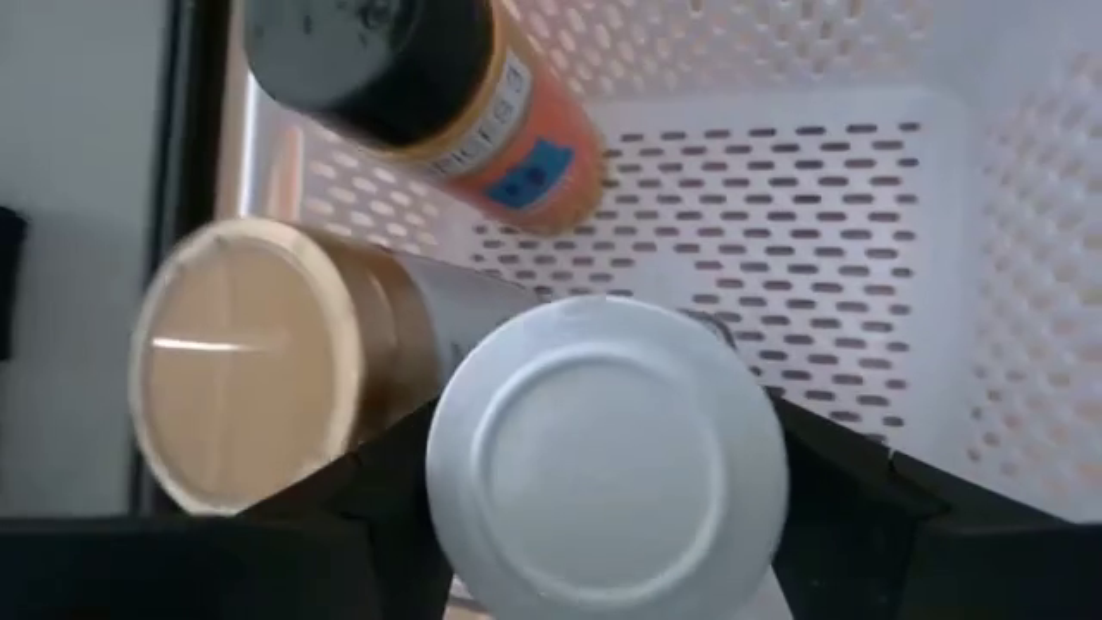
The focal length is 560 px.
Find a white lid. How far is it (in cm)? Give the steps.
Position in the image: (610, 467)
Edges: (427, 458), (784, 458)
Size in pixels = 784 - 427 = 357 px
Physical size ≈ 4.7 cm
Depth = focal length · physical size / size in pixels = 560 · 4.7 / 357 = 7.4 cm
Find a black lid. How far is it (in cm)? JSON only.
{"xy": [372, 62], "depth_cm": 9.9}
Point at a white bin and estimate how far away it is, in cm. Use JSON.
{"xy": [851, 205], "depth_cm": 16.9}
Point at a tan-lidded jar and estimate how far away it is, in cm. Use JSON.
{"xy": [307, 333], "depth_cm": 9.7}
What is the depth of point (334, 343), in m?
0.09
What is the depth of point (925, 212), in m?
0.16
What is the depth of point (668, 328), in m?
0.07
